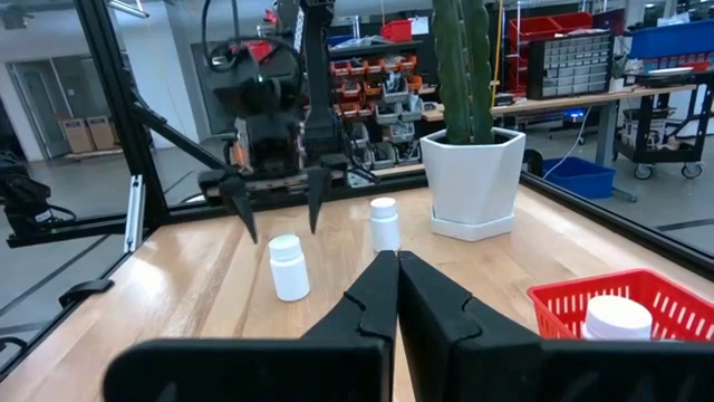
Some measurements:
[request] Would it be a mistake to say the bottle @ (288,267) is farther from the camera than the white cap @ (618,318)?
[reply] No.
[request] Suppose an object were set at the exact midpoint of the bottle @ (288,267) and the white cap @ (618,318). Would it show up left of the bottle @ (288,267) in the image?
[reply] No.
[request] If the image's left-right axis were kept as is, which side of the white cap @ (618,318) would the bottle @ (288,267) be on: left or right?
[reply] Left.
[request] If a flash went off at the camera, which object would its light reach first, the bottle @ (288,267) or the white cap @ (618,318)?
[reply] The white cap.
